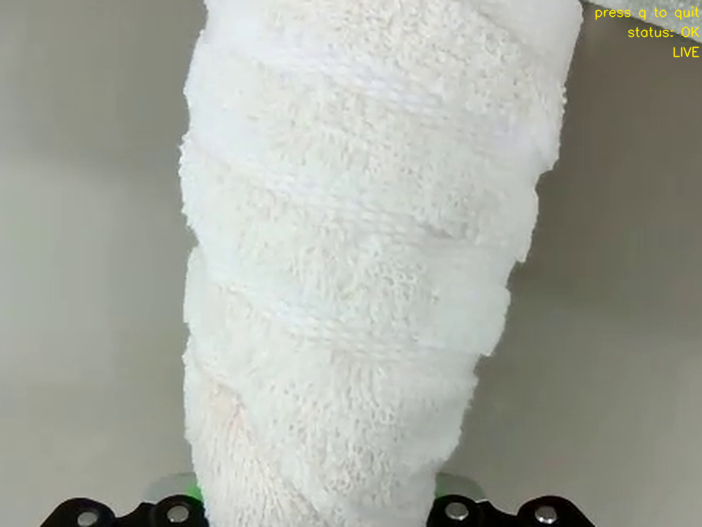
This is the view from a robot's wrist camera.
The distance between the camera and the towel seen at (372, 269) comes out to 8.5 centimetres.
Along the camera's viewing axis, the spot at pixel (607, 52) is 14.1 centimetres out.
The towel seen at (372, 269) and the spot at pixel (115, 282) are 13.8 centimetres apart.
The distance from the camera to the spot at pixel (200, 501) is 9.8 centimetres.
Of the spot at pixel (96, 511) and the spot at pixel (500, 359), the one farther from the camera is the spot at pixel (500, 359).
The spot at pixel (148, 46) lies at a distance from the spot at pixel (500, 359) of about 14.5 centimetres.
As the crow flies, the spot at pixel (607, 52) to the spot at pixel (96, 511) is 16.0 centimetres.
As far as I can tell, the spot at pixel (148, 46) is 16.8 centimetres from the camera.
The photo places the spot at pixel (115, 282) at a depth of 19.4 centimetres.
